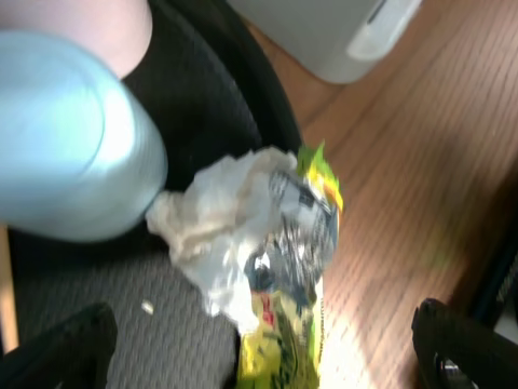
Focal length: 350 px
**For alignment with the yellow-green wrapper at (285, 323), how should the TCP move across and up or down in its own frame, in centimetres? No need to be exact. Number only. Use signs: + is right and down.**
1, 5

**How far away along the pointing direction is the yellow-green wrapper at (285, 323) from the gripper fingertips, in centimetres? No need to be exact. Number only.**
5

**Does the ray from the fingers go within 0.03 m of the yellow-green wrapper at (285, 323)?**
No

